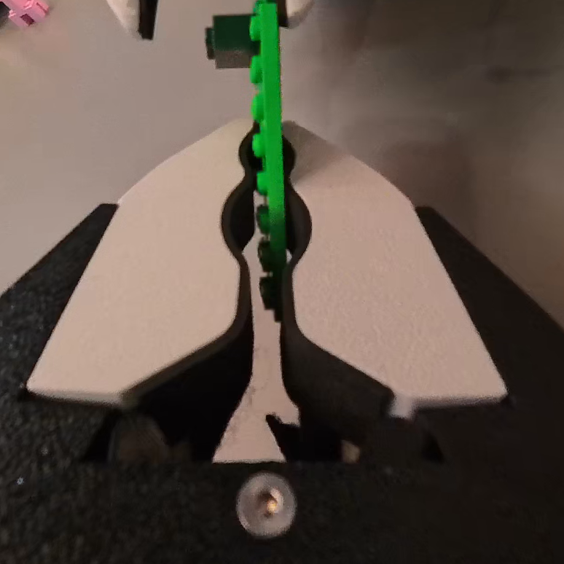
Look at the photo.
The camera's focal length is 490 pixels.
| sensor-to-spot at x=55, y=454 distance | 63 mm |
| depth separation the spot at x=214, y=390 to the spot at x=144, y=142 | 157 mm |
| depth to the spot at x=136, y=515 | 55 mm |
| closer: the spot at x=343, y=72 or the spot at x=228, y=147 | the spot at x=228, y=147 |
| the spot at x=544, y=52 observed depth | 161 mm |
